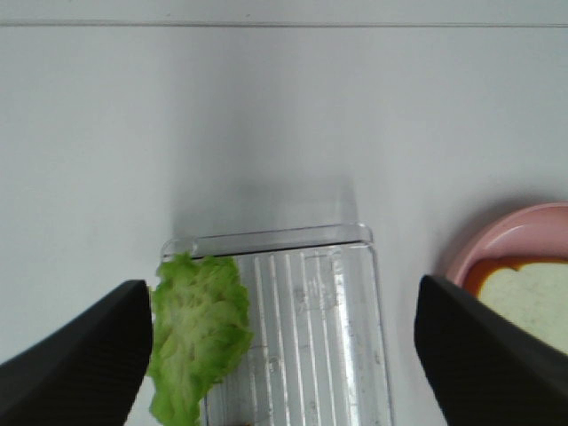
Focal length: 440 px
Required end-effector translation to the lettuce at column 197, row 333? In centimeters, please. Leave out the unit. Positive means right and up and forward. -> [-5.3, -11.3, 13.3]
